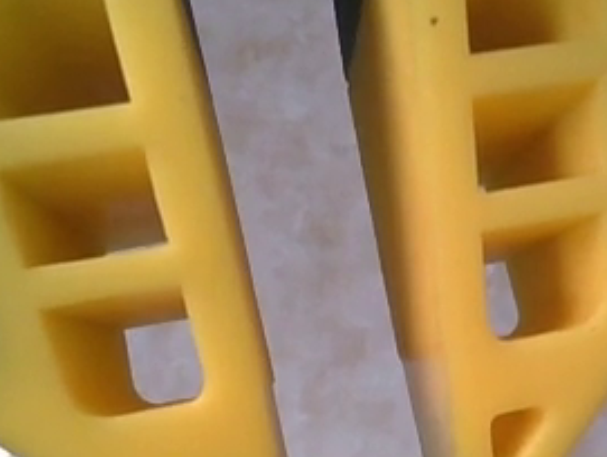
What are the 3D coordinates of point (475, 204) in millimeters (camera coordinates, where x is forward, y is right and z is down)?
(72, 14, -2)

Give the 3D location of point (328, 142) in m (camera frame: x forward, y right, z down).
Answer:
(0.603, 0.018, -0.057)

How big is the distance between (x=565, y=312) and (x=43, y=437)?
4.7cm

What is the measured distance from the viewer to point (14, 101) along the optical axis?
75 mm

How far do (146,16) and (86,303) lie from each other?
23 mm

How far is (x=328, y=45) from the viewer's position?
651mm

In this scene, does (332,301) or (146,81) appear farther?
(332,301)

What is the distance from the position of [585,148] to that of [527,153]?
1.3cm

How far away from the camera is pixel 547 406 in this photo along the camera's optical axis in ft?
0.249

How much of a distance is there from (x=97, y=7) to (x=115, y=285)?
0.021m

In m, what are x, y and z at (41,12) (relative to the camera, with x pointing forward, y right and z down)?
(0.072, -0.019, -0.016)

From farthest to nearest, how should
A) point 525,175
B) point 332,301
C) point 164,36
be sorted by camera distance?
point 332,301 → point 525,175 → point 164,36

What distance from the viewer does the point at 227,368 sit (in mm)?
73

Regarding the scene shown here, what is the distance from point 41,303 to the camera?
7.1 cm

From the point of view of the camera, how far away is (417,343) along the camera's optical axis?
87mm

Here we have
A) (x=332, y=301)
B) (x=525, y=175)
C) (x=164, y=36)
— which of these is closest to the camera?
(x=164, y=36)

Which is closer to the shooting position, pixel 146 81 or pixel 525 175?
pixel 146 81

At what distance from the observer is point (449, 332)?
0.074 meters

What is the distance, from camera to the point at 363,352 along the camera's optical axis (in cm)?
51.5

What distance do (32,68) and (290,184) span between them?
0.507m

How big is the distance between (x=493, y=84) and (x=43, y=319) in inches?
1.57

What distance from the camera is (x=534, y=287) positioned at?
0.297ft
